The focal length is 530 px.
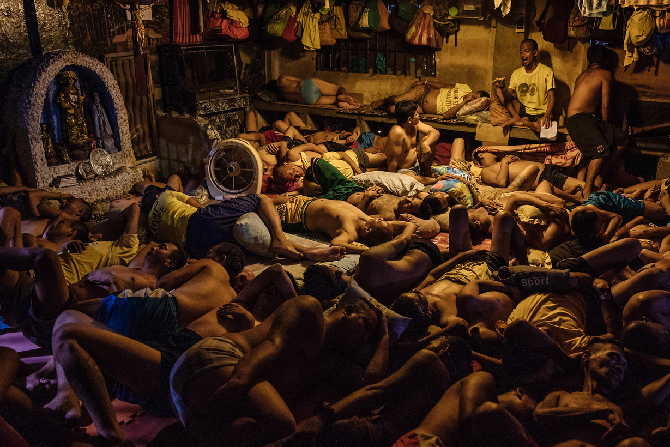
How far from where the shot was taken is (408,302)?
11.9 feet

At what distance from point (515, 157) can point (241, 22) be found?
547cm

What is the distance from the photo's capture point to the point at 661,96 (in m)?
7.75

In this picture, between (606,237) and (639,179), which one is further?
(639,179)

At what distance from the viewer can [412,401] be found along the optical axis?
298 cm

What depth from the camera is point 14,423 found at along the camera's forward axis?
2.77 meters

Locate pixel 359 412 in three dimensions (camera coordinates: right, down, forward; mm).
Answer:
(134, 1020, 2848)

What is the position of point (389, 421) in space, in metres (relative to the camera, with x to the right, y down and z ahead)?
(0.29, 1.06, 2.83)

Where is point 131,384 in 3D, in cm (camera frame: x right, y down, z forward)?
(-115, 92, 308)

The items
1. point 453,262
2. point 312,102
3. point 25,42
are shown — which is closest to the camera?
point 453,262

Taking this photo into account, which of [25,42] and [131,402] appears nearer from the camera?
[131,402]

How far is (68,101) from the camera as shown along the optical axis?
7014 mm

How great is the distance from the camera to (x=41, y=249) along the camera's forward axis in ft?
11.9

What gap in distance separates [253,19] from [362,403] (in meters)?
9.44

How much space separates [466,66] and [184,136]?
497 cm

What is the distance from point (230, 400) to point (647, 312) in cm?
278

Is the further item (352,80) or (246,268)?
(352,80)

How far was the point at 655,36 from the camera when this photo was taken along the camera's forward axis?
7.57m

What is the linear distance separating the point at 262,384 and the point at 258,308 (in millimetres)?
1041

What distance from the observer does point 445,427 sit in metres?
2.68

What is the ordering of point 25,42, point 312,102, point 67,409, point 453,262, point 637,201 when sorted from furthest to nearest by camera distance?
point 312,102
point 25,42
point 637,201
point 453,262
point 67,409

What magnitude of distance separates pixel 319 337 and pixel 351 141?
6279 mm

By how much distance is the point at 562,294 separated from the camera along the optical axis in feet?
12.5
